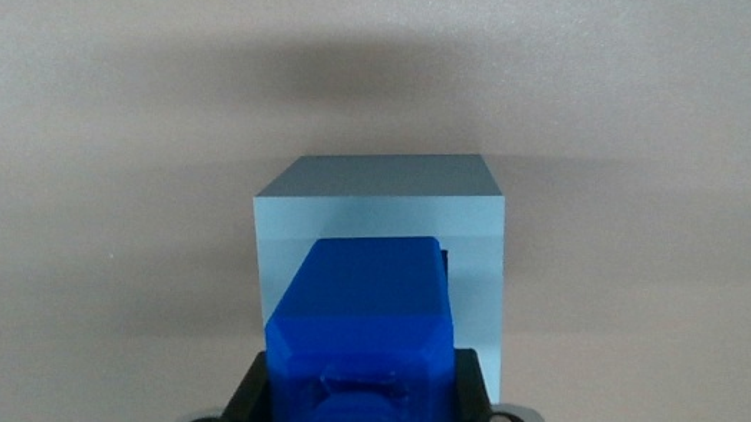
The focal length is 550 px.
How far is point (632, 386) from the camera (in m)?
0.294
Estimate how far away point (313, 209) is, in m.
0.199
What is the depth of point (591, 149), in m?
0.268
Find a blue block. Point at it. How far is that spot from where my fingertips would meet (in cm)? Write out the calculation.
Where the fingertips would meet: pixel (371, 363), depth ≈ 15.5 cm
Blue block: pixel (359, 331), depth ≈ 13.5 cm
Ahead = object depth - fingertip depth = 13.5 - 15.5 = -2.0 cm
Right of the fingertips ≈ -0.2 cm
Down from the fingertips ≈ -1.5 cm
Straight-line distance = √(ahead² + right² + down²) = √((-2.0)² + (-0.2)² + (-1.5)²) = 2.5 cm
